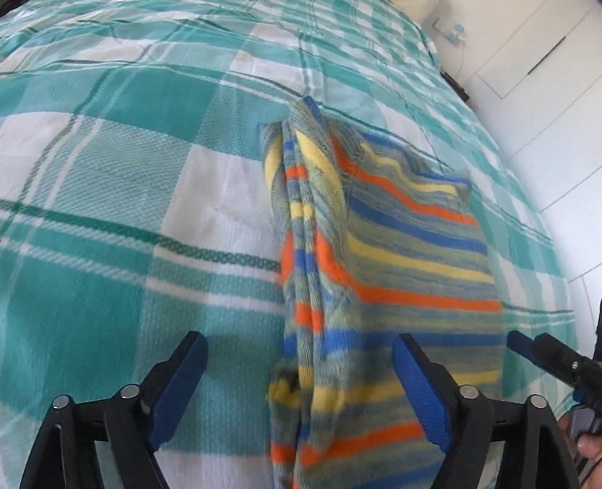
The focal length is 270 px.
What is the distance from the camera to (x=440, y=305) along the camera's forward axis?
0.150 m

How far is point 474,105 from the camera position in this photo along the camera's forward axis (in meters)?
1.398

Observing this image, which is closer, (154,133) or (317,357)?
(317,357)

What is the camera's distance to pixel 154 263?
0.360 feet

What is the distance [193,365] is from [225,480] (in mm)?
53

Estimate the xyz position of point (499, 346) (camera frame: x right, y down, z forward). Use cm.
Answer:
(15.3, 7.5, 15.4)

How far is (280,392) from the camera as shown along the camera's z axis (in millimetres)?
104

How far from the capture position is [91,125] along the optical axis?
4.78 inches

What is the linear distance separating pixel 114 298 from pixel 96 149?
0.307ft

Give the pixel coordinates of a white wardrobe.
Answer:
(565, 88)

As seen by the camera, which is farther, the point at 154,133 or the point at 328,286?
the point at 154,133

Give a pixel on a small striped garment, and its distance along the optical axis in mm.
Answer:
(373, 271), 144 mm

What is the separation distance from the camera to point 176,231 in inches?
4.83

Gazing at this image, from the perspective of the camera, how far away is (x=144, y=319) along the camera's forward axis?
9.5 cm

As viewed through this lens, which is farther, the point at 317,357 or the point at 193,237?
the point at 193,237

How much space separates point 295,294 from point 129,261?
79mm

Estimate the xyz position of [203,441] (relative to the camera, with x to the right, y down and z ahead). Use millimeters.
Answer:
(-39, 78, 81)

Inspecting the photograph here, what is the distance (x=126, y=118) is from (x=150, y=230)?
90 millimetres

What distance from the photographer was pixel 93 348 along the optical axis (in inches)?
3.08
